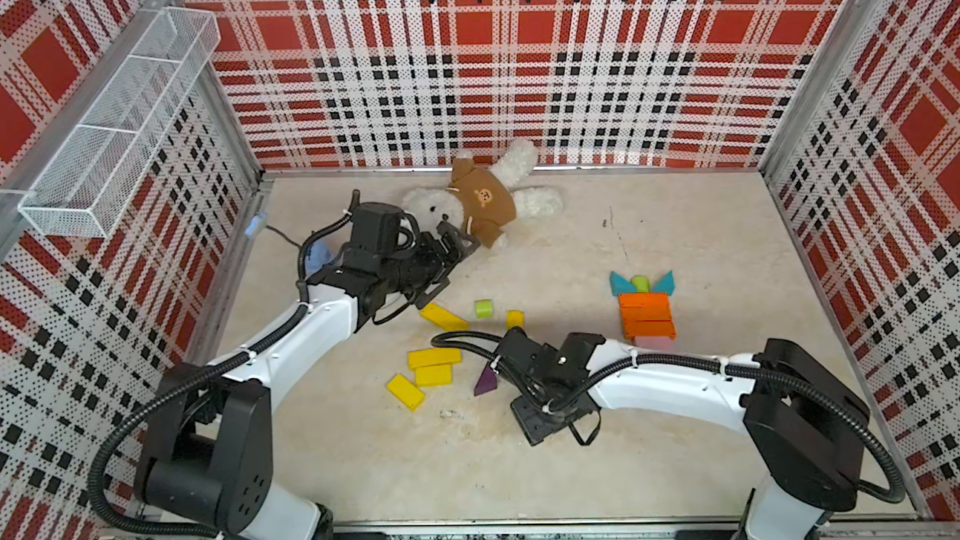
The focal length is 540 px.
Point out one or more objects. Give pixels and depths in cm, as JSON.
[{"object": "teal triangle block", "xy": [619, 286], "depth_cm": 102.5}, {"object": "yellow small block", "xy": [407, 392], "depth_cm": 90.6}, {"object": "yellow short block", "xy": [427, 376], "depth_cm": 91.5}, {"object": "white wire mesh basket", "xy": [85, 192], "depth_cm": 69.3}]
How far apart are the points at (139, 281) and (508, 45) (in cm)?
75.9
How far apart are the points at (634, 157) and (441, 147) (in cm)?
45.2
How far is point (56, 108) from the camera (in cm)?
71.2
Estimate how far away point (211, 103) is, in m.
1.079
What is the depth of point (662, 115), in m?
1.191
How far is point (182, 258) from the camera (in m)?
1.001
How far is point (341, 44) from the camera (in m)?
1.031
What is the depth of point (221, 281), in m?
1.111
